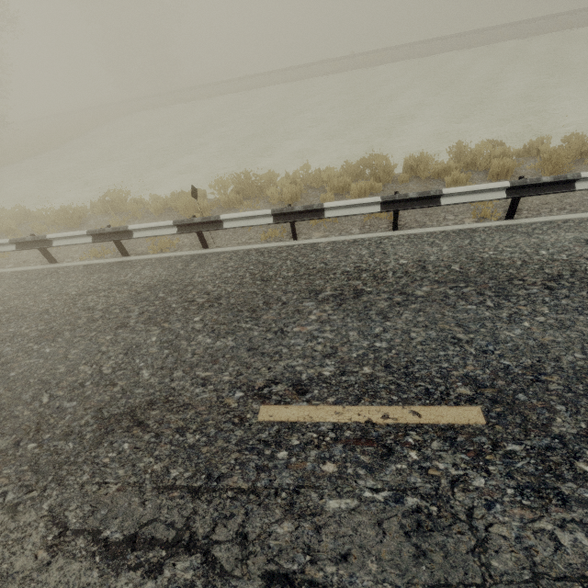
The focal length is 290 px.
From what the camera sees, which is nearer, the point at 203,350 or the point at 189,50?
the point at 203,350

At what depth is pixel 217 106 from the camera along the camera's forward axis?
28109 mm

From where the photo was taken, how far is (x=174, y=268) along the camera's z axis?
5.90 metres

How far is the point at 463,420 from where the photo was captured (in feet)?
9.21

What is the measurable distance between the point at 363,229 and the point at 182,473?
5185 mm

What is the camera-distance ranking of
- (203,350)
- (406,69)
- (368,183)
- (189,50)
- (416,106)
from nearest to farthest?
(203,350), (368,183), (416,106), (406,69), (189,50)

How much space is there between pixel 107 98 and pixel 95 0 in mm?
16355

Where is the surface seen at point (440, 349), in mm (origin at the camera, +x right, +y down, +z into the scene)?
(1709, 648, 3430)

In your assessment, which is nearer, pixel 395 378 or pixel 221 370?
pixel 395 378

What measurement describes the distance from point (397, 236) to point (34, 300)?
716 centimetres

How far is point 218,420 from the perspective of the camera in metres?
3.23

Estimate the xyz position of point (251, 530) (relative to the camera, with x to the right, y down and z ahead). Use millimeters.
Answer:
(-357, 1979, 2459)

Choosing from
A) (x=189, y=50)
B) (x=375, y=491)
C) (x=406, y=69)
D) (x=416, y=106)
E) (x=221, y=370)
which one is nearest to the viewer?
(x=375, y=491)

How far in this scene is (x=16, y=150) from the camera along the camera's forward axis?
2266cm

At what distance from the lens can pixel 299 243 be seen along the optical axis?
590 cm

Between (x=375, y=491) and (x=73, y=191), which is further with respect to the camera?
(x=73, y=191)

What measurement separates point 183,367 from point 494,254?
16.1ft

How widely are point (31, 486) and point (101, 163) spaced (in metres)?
19.2

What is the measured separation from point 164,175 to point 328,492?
1458 cm

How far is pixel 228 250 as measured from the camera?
615 cm

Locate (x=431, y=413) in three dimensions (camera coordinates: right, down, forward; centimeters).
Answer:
(136, 118, 290)

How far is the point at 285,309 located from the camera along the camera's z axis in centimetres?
440

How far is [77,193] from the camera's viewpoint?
541 inches
